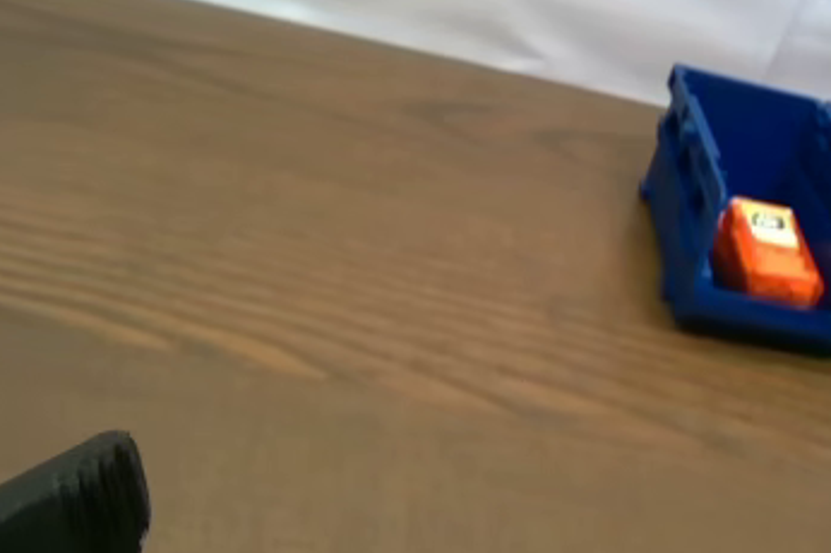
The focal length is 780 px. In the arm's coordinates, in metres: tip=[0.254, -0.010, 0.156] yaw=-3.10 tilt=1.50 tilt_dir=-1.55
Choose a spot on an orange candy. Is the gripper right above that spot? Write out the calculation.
Orange candy: at (769, 248)
Going straight down, the gripper lands: below the image
Error right in the image ≈ 0.148 m
Error up in the image ≈ 0.267 m
Image right, in the arm's axes = (cos(yaw), sin(yaw)) = (cos(-3.10), sin(-3.10)) = (-0.999, -0.042)
Image up, in the arm's axes = (-sin(yaw), cos(yaw)) = (0.042, -0.999)
Move = error right × image right + error up × image up = 0.148 × (-0.999, -0.042) + 0.267 × (0.042, -0.999) = (-0.137, -0.273) m
Target = tip + move = (0.254, -0.010) + (-0.137, -0.273) = (0.117, -0.283) m
Distance to move = √((-0.137)² + (-0.273)²) = 0.305 m
Lined up (within 0.02 m)? 0.305 ≥ 0.02, so no
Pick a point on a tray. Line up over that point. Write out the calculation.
Tray: at (678, 181)
Going straight down, the gripper lands: below the image
Error right in the image ≈ 0.105 m
Error up in the image ≈ 0.311 m
Image right, in the arm's axes = (cos(yaw), sin(yaw)) = (cos(-3.10), sin(-3.10)) = (-0.999, -0.042)
Image up, in the arm's axes = (-sin(yaw), cos(yaw)) = (0.042, -0.999)
Move = error right × image right + error up × image up = 0.105 × (-0.999, -0.042) + 0.311 × (0.042, -0.999) = (-0.092, -0.315) m
Target = tip + move = (0.254, -0.010) + (-0.092, -0.315) = (0.162, -0.325) m
Distance to move = √((-0.092)² + (-0.315)²) = 0.328 m
Lined up already (within 0.02 m)? 0.328 ≥ 0.02, so no
